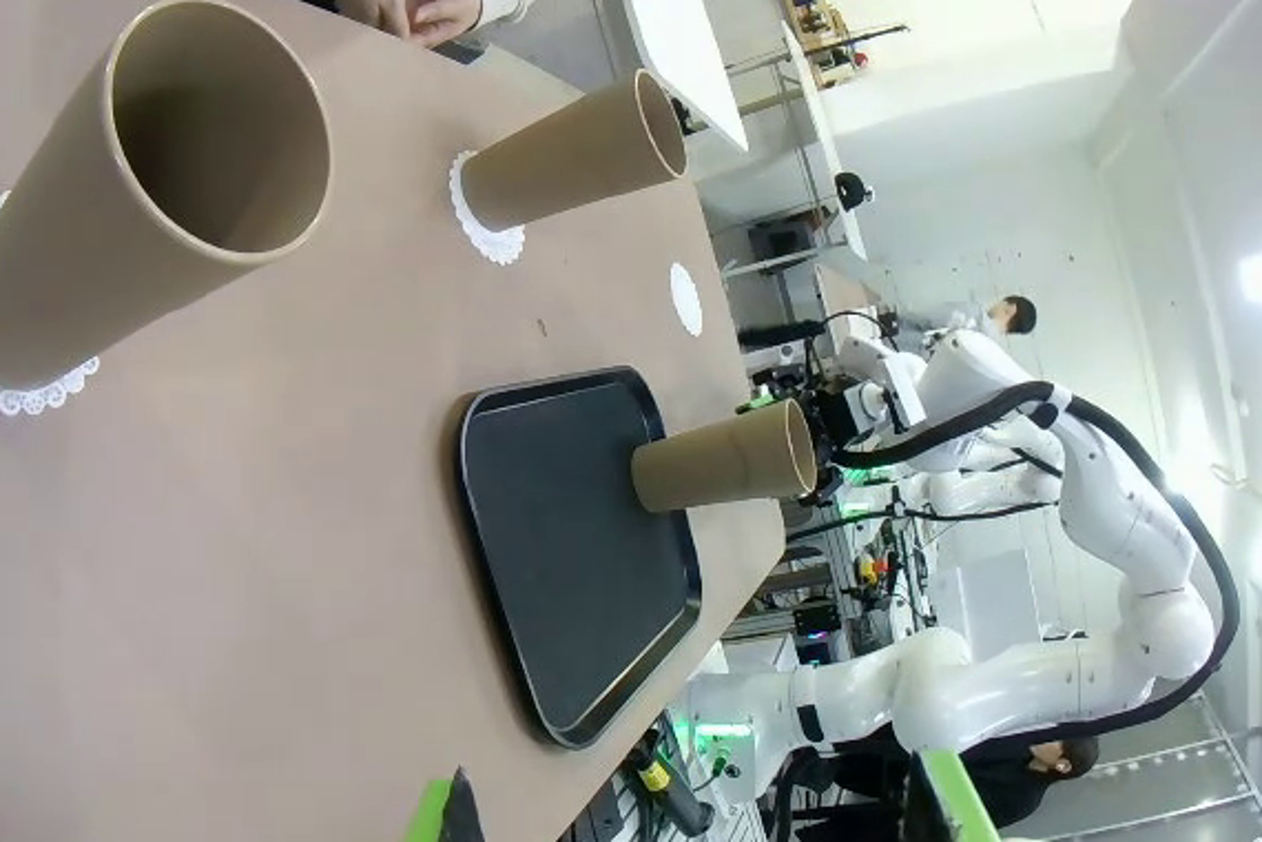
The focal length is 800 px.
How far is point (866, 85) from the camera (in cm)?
375.1
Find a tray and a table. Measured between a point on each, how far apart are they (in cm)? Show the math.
Tray: at (572, 552), depth ≈ 62.1 cm
Table: at (260, 608), depth ≈ 33.9 cm
Difference in the image plane ≈ 11.0 cm
Depth difference = 62.1 − 33.9 = 28.2 cm
Total distance = √(difference in the image plane² + depth difference²) = √(11.0² + 28.2²) = 30.3 cm
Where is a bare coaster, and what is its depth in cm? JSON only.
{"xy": [687, 300], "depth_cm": 100.0}
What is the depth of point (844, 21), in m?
3.906
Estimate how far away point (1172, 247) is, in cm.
387.5
